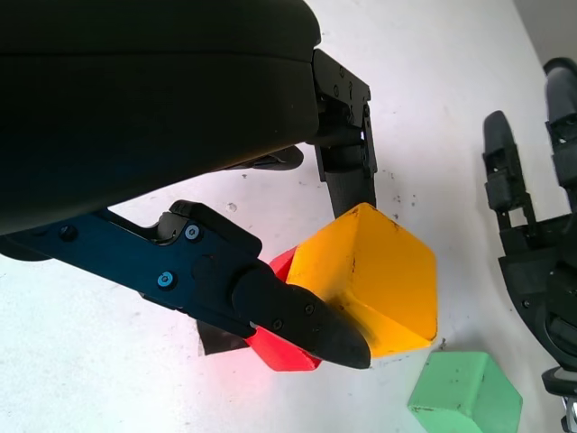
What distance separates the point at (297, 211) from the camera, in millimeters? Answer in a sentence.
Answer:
In this image, the depth of the point at (297, 211) is roughly 246 mm.
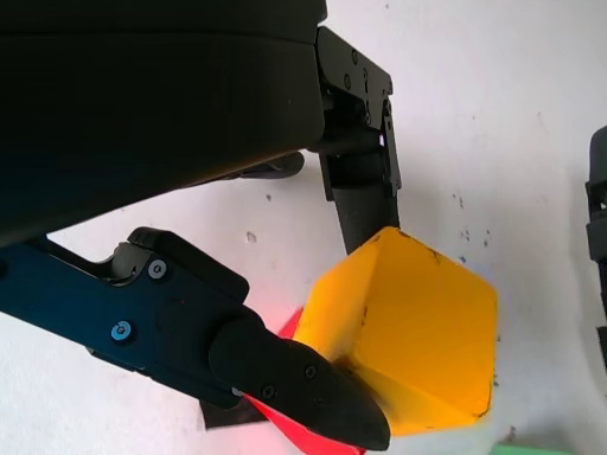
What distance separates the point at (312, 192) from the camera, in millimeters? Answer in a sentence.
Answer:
In this image, the depth of the point at (312, 192) is roughly 240 mm.
